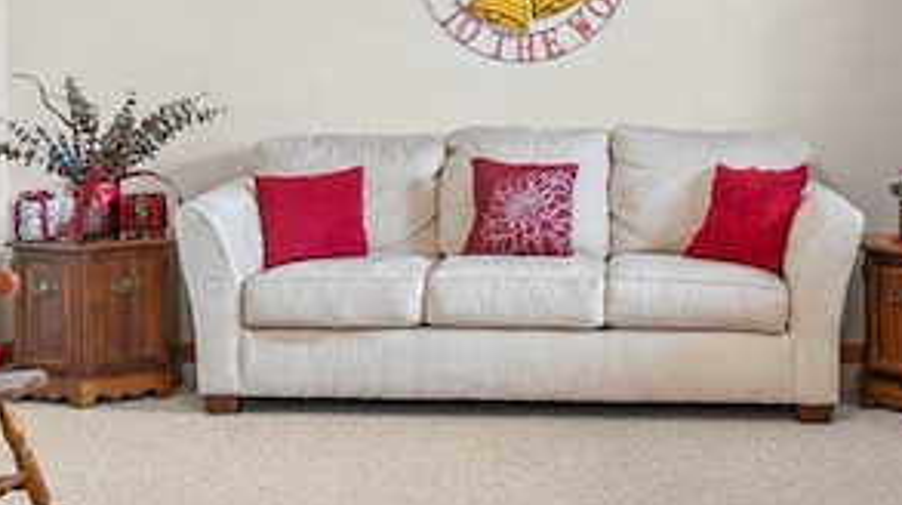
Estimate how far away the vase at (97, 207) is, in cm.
537.7
